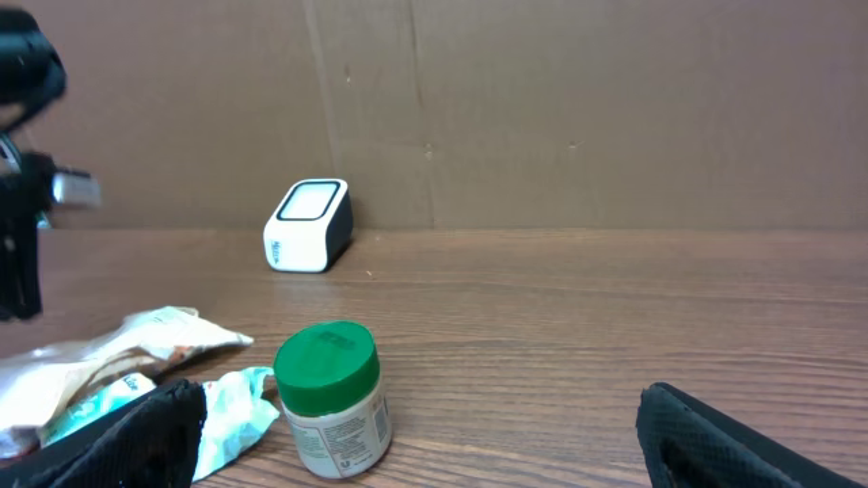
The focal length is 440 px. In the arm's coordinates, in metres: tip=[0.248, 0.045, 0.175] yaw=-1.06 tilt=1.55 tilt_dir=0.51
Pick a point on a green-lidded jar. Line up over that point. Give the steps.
Green-lidded jar: pixel (327, 361)
Spot straight below the gripper: below the picture
Error right in the picture ≈ -0.076 m
Error up in the picture ≈ 0.145 m
Picture right, in the arm's axes = (cos(yaw), sin(yaw)) = (cos(-1.06), sin(-1.06)) = (0.489, -0.872)
Picture up, in the arm's axes = (-sin(yaw), cos(yaw)) = (0.872, 0.489)
Move = error right · picture right + error up · picture up = -0.076 · (0.489, -0.872) + 0.145 · (0.872, 0.489) = (0.089, 0.137) m
New position = tip + move = (0.248, 0.045) + (0.089, 0.137) = (0.337, 0.182) m
Length of the move = √(0.089² + 0.137²) = 0.163 m
Lined up before moving (within 0.02 m)? 0.163 ≥ 0.02, so no
